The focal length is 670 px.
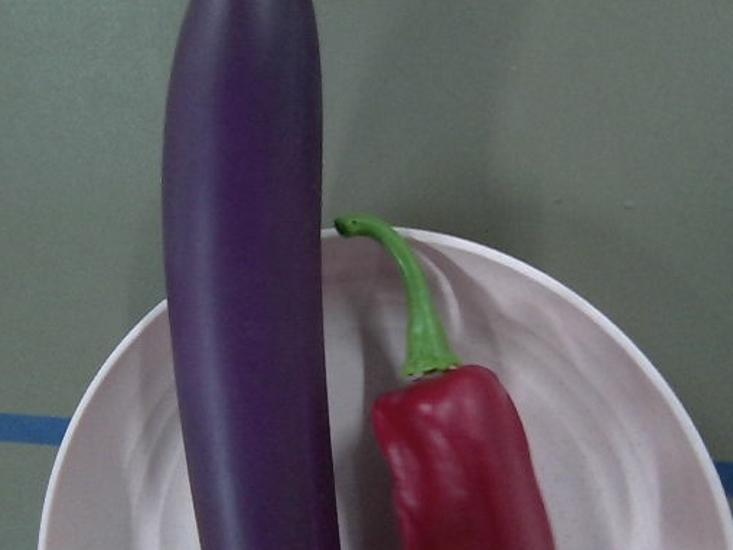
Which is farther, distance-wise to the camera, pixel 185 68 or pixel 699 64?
pixel 699 64

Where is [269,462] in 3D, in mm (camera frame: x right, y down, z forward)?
(-23, 44, 154)

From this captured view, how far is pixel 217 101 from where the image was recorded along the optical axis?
0.474 ft

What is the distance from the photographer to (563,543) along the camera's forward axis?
193 millimetres

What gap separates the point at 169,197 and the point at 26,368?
135 millimetres

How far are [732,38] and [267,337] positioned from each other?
0.171m

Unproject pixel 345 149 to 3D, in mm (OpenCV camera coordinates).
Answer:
(-7, -43, 230)

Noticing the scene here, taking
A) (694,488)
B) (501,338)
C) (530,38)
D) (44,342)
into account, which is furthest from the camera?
(44,342)

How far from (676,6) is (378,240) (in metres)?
0.121

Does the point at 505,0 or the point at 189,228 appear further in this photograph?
the point at 505,0

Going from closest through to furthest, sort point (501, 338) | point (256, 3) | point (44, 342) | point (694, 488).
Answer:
point (256, 3) < point (694, 488) < point (501, 338) < point (44, 342)

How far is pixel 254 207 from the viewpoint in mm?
147

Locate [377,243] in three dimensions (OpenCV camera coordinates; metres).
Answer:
(0.003, -0.009, 0.199)

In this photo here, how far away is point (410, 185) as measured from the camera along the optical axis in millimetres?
224

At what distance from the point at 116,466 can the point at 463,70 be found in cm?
17.4

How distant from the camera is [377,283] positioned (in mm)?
209

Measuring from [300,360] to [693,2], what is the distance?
16.8cm

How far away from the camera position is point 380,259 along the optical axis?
0.203m

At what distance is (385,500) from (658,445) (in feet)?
0.270

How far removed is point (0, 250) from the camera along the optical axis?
256 mm

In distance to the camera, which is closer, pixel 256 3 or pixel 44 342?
pixel 256 3

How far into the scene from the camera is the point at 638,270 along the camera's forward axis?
0.204m

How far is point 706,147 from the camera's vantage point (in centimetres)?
20.5
